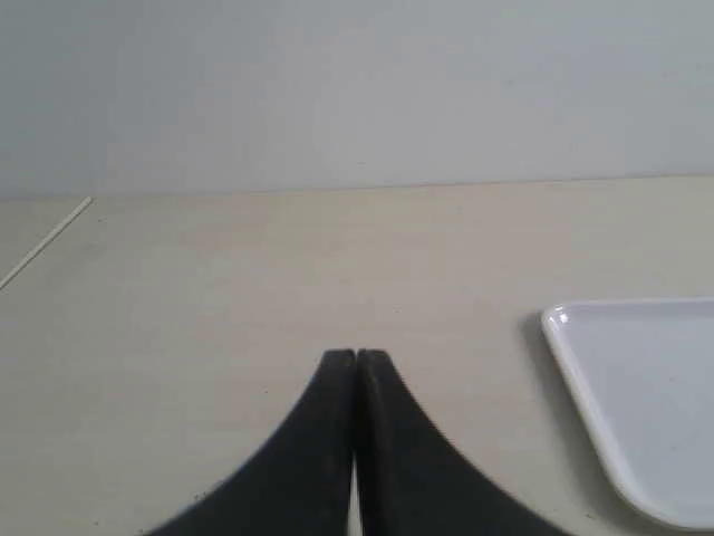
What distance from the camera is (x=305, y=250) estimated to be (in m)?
0.553

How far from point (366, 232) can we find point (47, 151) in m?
0.393

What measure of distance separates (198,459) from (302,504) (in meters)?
0.304

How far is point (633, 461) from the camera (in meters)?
0.319

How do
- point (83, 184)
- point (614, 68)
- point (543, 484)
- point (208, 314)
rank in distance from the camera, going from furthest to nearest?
1. point (83, 184)
2. point (614, 68)
3. point (208, 314)
4. point (543, 484)

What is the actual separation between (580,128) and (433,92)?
17.9cm

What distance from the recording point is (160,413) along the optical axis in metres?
0.369

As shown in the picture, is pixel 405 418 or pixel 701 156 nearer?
pixel 405 418

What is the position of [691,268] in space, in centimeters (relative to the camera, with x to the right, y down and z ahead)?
(30.0, 2.3, 49.6)

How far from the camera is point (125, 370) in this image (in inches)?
16.07

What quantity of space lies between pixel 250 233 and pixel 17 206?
0.313 metres

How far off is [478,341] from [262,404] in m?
0.167

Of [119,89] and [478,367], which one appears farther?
[119,89]

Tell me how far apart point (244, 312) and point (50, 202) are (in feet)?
1.204

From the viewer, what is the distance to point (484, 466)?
32.2 centimetres

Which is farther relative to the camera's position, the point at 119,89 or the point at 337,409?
the point at 119,89

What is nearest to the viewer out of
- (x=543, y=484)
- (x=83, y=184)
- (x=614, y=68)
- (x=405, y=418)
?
(x=405, y=418)

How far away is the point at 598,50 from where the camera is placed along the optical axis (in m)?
0.591

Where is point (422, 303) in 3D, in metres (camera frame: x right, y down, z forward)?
(0.057, 0.051, 0.465)

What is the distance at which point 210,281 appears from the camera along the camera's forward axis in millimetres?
508

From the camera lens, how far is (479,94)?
61.6 cm

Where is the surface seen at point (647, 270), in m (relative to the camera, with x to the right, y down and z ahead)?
(0.261, 0.025, 0.495)

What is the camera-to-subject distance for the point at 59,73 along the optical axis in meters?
0.603
